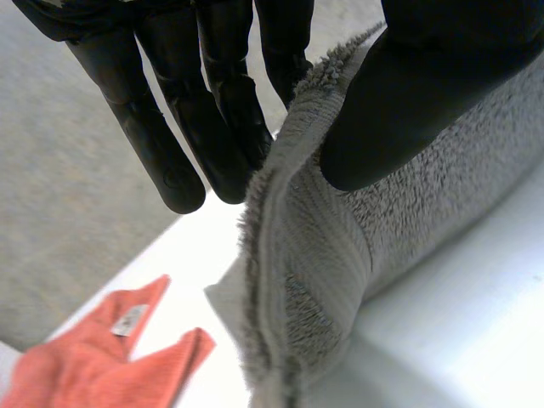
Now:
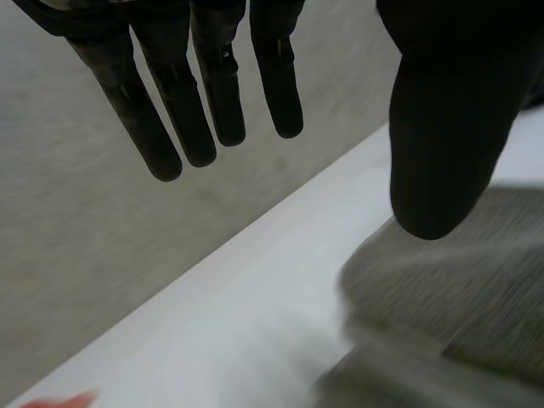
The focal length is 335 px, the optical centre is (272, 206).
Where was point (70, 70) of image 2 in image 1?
out of view
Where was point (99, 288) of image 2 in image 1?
[144, 203]
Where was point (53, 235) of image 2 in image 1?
[96, 158]
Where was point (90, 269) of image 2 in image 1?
[133, 186]
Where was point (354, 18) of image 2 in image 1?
out of view
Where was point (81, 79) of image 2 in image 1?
out of view
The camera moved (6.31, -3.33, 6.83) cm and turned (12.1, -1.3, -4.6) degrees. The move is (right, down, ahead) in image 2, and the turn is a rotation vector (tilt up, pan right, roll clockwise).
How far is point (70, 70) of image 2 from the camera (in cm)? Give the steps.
In image 1: out of view, so can't triangulate
Estimated depth ≈ 56.3 cm
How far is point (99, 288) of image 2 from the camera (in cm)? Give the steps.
In image 1: (144, 203)
Lens distortion: small
With the camera's turn undone = (144, 203) rotated by (-12.1, 1.3, 4.6) degrees = (148, 264)
Shift in x = 148 − 99 = 49 px
Pixels from centre = 148 − 272 = -124 px
Depth = (focal length × move right − pixels from centre × move ahead) / shift = (335 × 6.31 − (-124) × 6.83) / 49 = (2113.85 − (-846.92)) / 49 = 2960.77 / 49 = 60.4 cm
